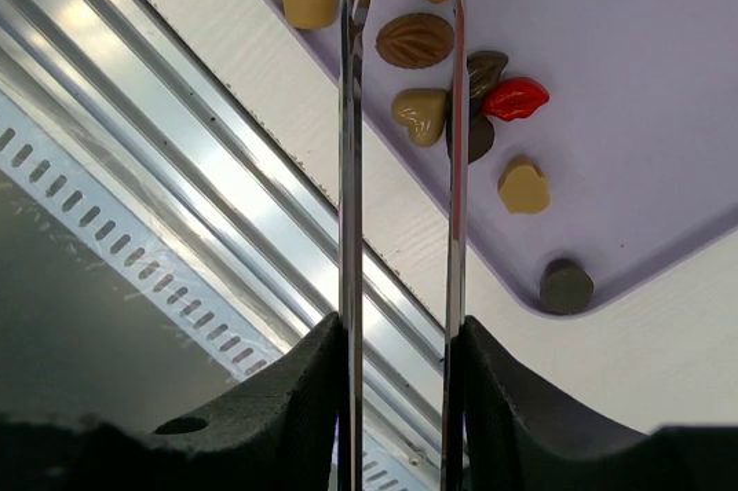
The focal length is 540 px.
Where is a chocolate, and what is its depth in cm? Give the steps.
Location: (416, 40)
Edge pixels: (376, 41), (453, 41)
Apparent span = 453 − 376 = 77 px
Real span ≈ 3.5 cm
Depth = focal length × real span / apparent span = 540 × 3.5 / 77 = 24.5 cm
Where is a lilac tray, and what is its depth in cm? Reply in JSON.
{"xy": [689, 50], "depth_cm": 24.6}
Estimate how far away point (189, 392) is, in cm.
35.7
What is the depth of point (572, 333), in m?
0.322
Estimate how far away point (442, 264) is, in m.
0.307
